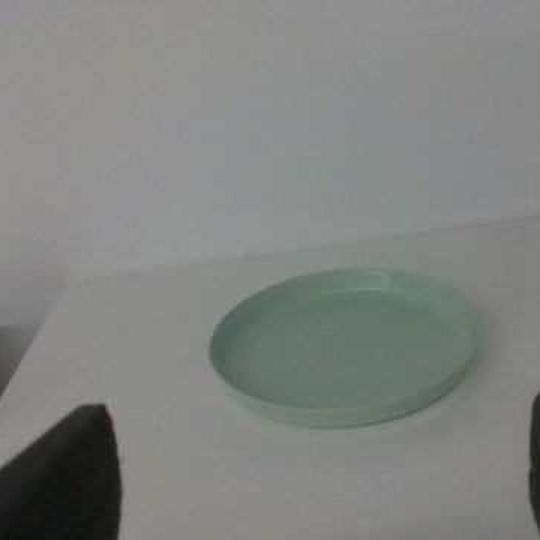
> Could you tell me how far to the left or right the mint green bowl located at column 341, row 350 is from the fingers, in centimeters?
right 1.8 cm
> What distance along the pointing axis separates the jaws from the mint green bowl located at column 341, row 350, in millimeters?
309 mm
